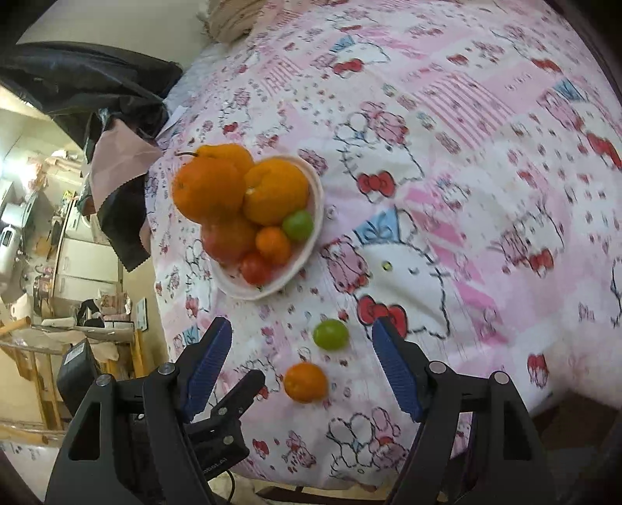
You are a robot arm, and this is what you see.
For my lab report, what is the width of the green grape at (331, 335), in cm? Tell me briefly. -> Measured across, the green grape at (331, 335) comes to 3.5 centimetres.
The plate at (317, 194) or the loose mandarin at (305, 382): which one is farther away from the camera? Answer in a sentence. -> Given the plate at (317, 194) and the loose mandarin at (305, 382), the farther one from the lens is the plate.
